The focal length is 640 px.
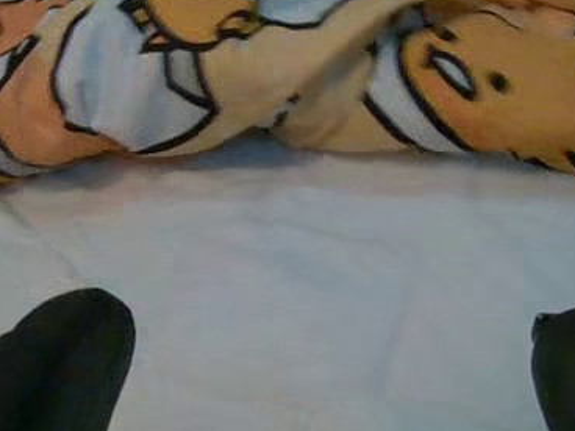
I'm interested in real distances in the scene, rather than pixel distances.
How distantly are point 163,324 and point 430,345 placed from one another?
0.13 metres

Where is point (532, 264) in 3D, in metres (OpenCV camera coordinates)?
(0.115, 0.024, 0.302)

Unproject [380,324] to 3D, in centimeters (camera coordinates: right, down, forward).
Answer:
(4.3, 5.1, 29.4)

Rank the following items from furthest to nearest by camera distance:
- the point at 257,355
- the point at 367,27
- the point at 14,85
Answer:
1. the point at 14,85
2. the point at 367,27
3. the point at 257,355

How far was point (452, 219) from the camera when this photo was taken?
327 mm

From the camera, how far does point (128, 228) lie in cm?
36.9

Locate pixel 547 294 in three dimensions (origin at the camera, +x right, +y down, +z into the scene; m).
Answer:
(0.119, 0.036, 0.291)

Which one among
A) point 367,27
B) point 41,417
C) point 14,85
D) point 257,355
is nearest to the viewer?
point 41,417

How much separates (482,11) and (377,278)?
0.543 feet

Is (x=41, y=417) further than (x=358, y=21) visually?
No

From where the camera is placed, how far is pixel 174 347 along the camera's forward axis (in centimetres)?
30.4

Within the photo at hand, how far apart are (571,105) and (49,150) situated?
29.2cm

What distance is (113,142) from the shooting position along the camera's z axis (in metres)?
0.39

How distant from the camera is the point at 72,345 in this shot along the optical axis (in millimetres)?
79

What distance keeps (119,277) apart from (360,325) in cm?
13.5

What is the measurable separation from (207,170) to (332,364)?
15.7 centimetres

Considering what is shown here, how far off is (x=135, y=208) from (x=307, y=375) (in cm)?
15.9

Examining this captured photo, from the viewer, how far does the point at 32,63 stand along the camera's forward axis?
39.0cm

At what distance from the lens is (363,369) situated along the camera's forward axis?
28.1 cm

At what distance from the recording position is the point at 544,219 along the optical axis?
31.7 cm

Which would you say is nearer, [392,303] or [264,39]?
[392,303]

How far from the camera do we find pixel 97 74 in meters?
0.37

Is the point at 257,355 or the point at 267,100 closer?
the point at 257,355
